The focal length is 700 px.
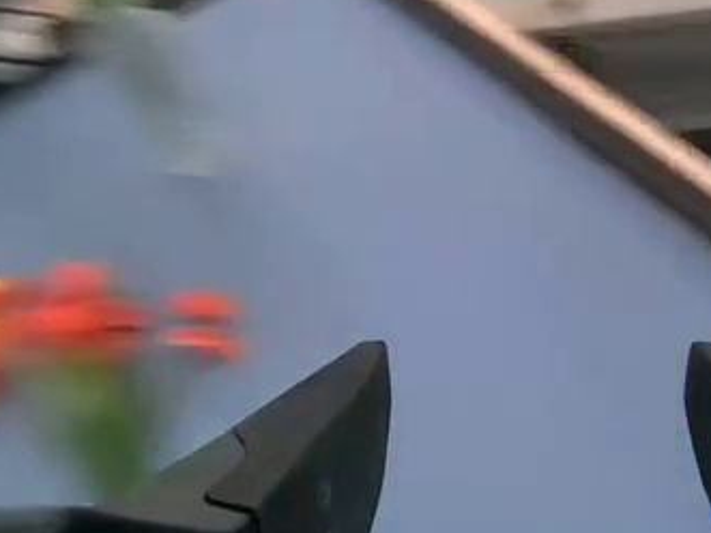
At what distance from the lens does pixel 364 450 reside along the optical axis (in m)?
0.088

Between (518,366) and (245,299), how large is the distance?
7.42 inches

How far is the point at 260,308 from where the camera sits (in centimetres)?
46.6

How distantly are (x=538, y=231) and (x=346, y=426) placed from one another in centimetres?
37.9

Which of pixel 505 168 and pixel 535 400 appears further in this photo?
pixel 505 168

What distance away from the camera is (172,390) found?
1.469ft

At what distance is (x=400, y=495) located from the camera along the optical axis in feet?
1.189

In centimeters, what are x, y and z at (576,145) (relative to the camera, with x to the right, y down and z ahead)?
(15.7, -8.6, 47.2)

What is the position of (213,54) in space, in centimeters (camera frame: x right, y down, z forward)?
(-12.5, -19.4, 65.9)

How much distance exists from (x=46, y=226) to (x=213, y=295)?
6.89 inches

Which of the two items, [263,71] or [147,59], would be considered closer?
[147,59]

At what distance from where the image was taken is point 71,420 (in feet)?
1.494

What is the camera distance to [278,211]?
516mm

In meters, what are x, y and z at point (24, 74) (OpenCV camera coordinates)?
(-0.301, -0.179, 0.698)

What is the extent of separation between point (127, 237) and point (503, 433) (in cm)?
32.2

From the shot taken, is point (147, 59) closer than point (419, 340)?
No

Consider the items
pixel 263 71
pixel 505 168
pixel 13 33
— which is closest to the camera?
pixel 505 168

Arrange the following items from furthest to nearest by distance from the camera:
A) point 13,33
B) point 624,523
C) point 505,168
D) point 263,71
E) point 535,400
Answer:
point 13,33 > point 263,71 > point 505,168 > point 535,400 > point 624,523

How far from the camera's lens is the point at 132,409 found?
0.448m

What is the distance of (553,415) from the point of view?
14.21 inches

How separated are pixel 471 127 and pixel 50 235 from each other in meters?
0.329

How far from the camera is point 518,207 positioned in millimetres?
454

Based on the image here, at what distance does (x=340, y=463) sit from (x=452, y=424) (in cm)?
30.9
